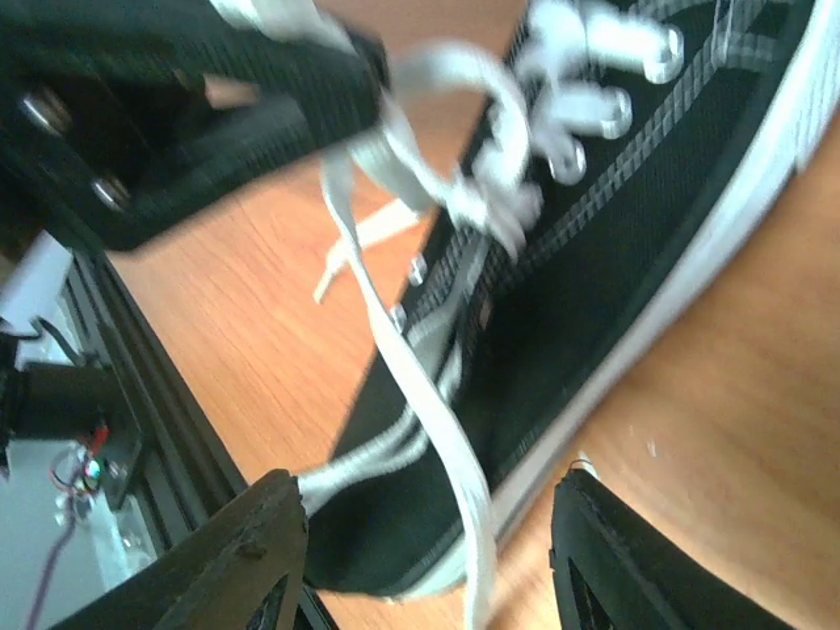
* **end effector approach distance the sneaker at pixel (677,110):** 6.1 centimeters
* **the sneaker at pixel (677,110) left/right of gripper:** Right
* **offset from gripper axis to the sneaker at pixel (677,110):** 6.0 centimeters right and 6.3 centimeters up
